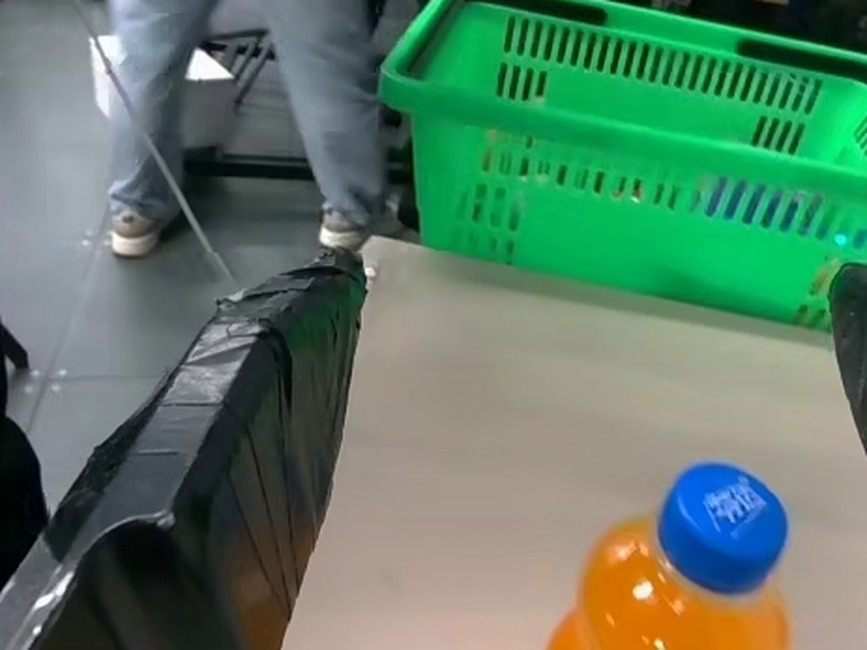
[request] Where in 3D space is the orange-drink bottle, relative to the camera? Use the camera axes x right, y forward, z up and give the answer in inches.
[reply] (1.5, 7.1, -3.6)
